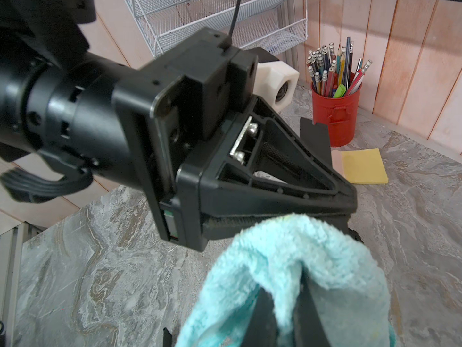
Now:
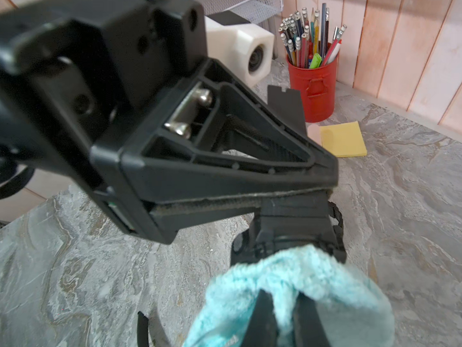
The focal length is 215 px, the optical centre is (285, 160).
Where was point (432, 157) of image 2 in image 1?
[456, 189]
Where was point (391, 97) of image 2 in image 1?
[412, 125]
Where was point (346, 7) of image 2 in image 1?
[369, 39]
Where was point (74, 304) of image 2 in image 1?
[103, 314]
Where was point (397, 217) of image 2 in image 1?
[420, 249]
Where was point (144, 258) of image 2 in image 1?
[168, 274]
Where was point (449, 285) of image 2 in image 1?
out of view
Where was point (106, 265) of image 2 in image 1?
[133, 278]
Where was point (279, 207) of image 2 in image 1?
moved
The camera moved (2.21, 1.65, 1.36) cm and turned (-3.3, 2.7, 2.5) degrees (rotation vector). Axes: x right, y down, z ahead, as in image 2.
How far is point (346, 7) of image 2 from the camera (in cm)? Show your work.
Same point in image 1: (369, 39)
Lens distortion: small, but non-square pixels can throw off triangulation
Depth ~ 45.7 cm
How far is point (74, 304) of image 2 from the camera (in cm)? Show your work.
Same point in image 1: (103, 314)
Lens distortion: small, but non-square pixels can throw off triangulation
Depth ~ 30.2 cm
